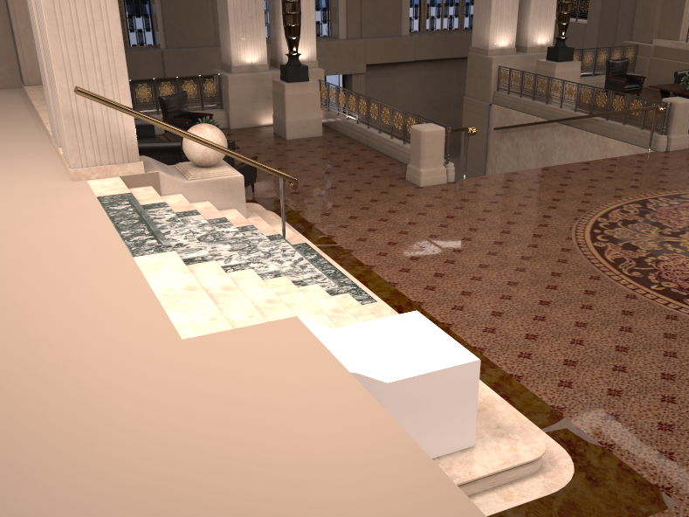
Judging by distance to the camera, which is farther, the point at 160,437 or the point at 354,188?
the point at 354,188

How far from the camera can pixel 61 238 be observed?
6.55m

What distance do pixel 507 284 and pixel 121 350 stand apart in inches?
177

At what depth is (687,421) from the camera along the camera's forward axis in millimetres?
5536

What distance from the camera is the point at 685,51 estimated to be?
59.3 ft

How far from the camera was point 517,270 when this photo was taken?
8321mm

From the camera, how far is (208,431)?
12.6 feet

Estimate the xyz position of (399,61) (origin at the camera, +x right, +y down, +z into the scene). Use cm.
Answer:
(165, -579, 2351)

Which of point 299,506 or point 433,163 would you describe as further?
point 433,163

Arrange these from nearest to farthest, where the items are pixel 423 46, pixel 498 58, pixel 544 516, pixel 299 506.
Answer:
pixel 299 506 → pixel 544 516 → pixel 498 58 → pixel 423 46

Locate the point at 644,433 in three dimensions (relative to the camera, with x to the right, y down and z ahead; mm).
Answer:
(2167, 1261, 5399)

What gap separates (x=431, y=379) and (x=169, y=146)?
24.7 feet

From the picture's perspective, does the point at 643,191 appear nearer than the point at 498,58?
Yes

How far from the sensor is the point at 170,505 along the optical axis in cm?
331

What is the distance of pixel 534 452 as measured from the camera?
195 inches

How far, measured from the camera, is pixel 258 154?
13.3m

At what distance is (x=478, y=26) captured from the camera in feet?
57.4

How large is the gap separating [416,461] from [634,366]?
3.45 metres

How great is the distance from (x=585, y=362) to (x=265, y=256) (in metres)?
3.02

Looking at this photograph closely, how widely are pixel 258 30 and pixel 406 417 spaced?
463 inches

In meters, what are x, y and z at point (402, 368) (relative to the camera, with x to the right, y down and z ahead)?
(0.36, 0.68, 4.71)

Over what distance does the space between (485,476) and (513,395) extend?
1.27 meters

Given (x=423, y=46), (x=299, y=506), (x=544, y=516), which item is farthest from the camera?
(x=423, y=46)
